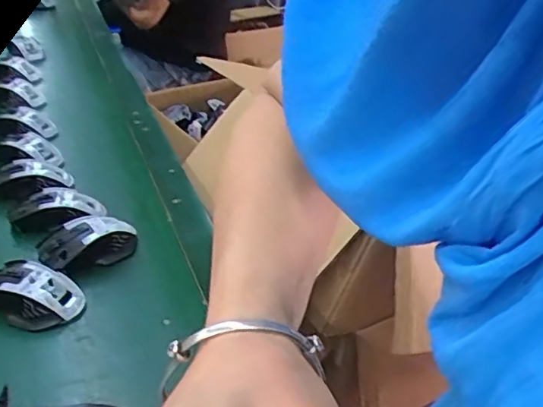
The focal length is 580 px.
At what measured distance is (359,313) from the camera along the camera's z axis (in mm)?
781

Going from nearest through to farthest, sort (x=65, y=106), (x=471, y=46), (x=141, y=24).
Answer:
(x=471, y=46) → (x=65, y=106) → (x=141, y=24)

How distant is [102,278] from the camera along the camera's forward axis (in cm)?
65.7

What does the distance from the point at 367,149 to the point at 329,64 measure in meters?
0.046

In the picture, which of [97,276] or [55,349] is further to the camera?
[97,276]

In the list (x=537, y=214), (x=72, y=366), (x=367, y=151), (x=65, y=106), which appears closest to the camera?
(x=537, y=214)

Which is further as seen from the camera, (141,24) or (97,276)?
(141,24)

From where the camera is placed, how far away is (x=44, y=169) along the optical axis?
0.794 metres

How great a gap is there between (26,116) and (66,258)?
380mm

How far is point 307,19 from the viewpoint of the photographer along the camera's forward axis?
25.5cm

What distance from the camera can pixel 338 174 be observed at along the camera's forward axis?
0.758 feet

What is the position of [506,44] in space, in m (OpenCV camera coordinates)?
(0.070, -0.047, 0.172)

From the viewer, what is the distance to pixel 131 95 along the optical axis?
3.852 ft

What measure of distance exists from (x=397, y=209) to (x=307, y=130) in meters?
0.053

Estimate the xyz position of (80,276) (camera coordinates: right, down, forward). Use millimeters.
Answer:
(-213, 81, 644)

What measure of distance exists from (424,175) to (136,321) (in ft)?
1.549

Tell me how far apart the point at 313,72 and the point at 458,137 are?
8.2cm

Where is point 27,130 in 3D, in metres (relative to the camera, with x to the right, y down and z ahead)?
(-0.381, -0.113, 0.905)

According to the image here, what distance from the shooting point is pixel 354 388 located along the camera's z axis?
2.913ft

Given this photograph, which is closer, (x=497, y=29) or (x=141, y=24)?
(x=497, y=29)

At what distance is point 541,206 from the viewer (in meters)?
0.152

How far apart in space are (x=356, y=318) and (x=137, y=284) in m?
0.301

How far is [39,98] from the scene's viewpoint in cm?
103.4
